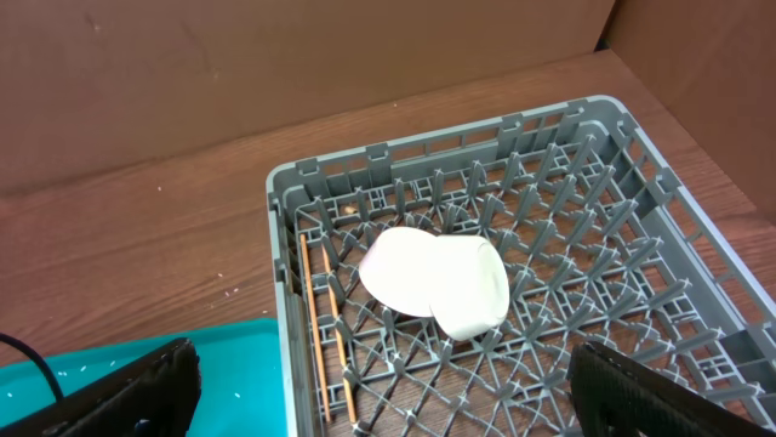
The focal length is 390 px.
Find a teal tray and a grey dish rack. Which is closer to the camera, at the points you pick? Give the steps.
Teal tray: pixel (240, 408), depth ≈ 46.1 cm
Grey dish rack: pixel (548, 177), depth ≈ 58.5 cm
Comparison: 46.1 < 58.5
Answer: teal tray
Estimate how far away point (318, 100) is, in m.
0.663
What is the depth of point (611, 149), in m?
0.549
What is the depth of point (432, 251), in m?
0.423
